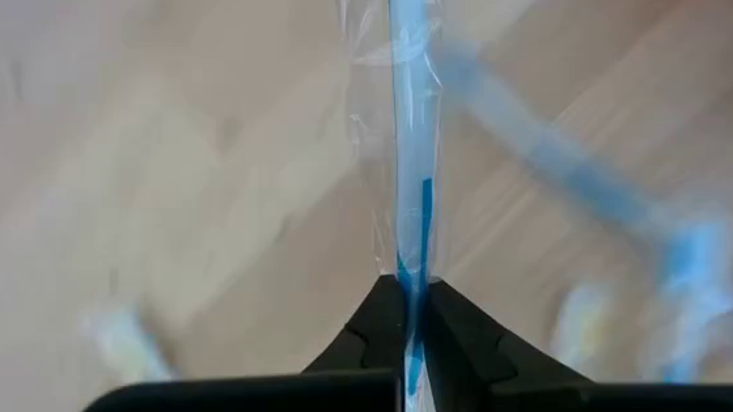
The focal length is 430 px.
Q: depth of the point at (x=698, y=166)
Reply in plain English.
A: Somewhere near 19.1 cm.
Q: What's the distance to the blue-and-white toothbrush at (x=410, y=174) from the camera position? Reply in plain English.
A: Close to 19.4 cm.
Q: the depth at the point at (x=541, y=90)? Reply in plain English.
A: The camera is 19.0 cm from the point at (x=541, y=90).
Q: The point at (x=30, y=81) closer than 8 cm to the lens? Return a boolean.
A: false
Q: Does the point at (x=723, y=80) sit beyond the 40 cm mark from the camera? Return a boolean.
A: false
Q: In this picture, how far from the camera is the point at (x=683, y=182)? Reply in plain English.
A: It's about 19.2 cm away.
Q: Distance, the blue-and-white toothbrush at (x=410, y=174) to the point at (x=30, y=81)? Reply in plain English.
A: My estimate is 17.6 cm.
Q: Tell me the distance between the camera and the point at (x=385, y=169). Reply in plain English.
A: That's 19.4 cm.
